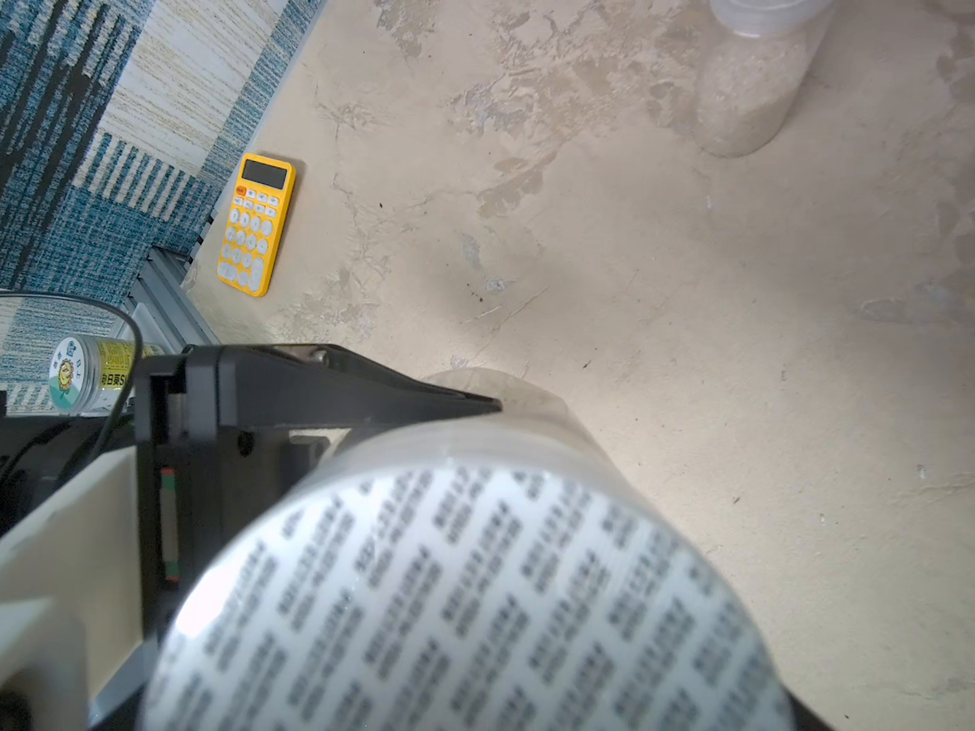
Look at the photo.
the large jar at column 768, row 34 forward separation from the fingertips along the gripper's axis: 169 mm
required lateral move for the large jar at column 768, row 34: Right
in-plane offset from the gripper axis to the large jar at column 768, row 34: Right 140 mm; up 129 mm
